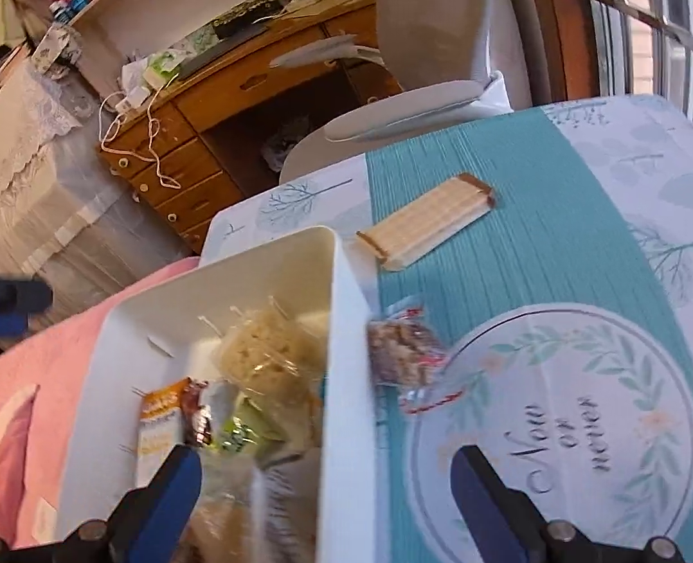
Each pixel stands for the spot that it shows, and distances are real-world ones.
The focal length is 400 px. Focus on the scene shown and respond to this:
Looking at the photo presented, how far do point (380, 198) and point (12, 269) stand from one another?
173.8cm

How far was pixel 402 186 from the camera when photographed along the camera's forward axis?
1.348 feet

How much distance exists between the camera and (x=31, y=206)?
1115 millimetres

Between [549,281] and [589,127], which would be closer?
[549,281]

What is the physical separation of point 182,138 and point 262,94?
0.979ft

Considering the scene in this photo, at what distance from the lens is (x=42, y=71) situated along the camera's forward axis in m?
0.954

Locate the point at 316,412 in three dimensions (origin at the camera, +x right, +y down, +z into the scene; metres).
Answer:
(-0.020, 0.088, 0.254)

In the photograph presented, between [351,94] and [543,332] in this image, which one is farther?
[351,94]

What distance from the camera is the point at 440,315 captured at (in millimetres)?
297

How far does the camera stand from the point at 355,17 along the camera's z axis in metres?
0.878

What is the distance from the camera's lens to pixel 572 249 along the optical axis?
0.285 metres

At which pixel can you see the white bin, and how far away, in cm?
(342,416), 19.8 cm

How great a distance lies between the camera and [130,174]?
3.894 ft

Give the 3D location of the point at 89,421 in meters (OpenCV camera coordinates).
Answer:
(-0.225, 0.114, 0.274)

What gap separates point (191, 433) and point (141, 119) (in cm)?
111.3

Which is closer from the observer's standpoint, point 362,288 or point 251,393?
point 251,393

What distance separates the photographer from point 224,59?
97.3 cm

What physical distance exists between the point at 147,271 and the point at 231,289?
51.15 inches
